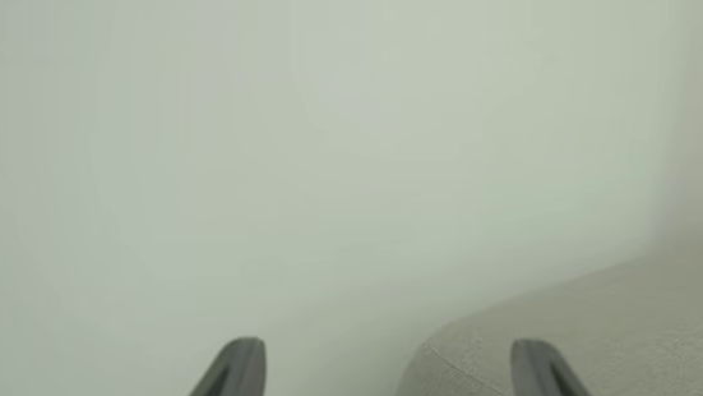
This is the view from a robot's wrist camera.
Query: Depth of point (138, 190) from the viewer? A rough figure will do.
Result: 27 in.
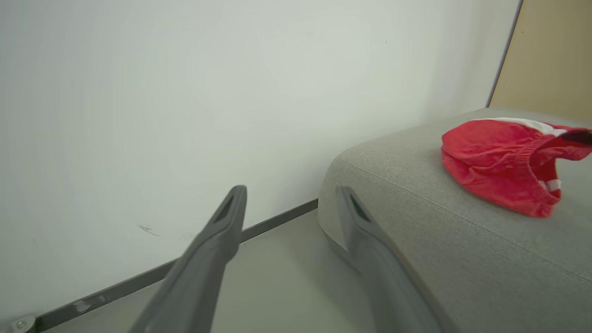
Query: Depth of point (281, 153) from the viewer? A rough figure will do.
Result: 29 in.
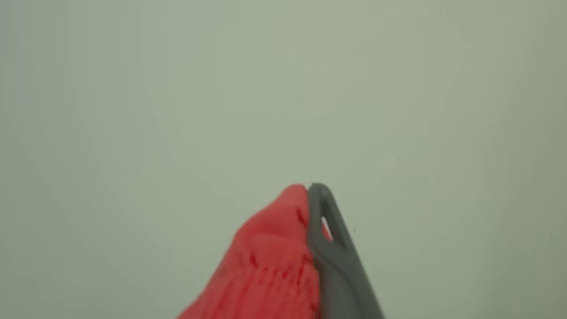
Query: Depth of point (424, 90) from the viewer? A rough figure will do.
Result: 27 in.
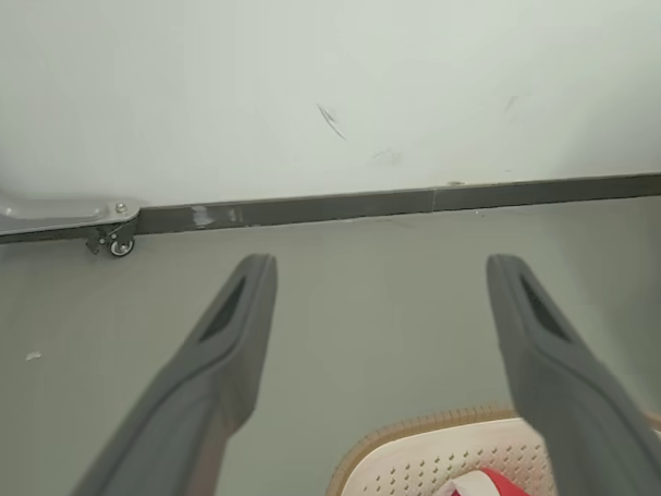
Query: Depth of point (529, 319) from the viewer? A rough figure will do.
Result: 3 in.
